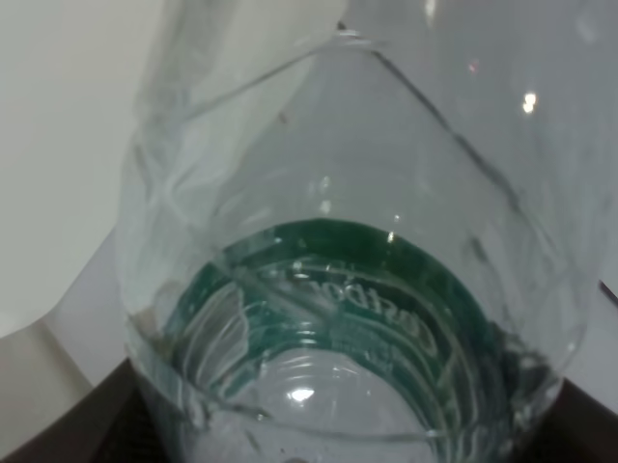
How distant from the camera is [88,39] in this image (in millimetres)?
244

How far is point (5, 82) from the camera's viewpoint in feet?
0.768

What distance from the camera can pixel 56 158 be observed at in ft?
0.938

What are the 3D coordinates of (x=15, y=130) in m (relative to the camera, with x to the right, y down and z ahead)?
(-0.127, -0.044, 0.256)

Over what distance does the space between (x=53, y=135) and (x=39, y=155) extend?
0.013 meters

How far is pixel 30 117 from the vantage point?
0.256 meters

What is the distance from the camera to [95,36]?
24.5cm

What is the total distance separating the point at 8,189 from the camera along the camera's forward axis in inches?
11.01

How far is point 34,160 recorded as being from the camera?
0.909 ft

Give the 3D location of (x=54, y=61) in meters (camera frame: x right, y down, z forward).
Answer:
(-0.104, -0.069, 0.241)

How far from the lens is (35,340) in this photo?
41.6 cm

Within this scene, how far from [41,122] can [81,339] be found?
212mm

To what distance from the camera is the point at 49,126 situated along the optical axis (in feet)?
0.878

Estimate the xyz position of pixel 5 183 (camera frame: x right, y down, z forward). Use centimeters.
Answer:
(-14.2, -2.3, 27.6)
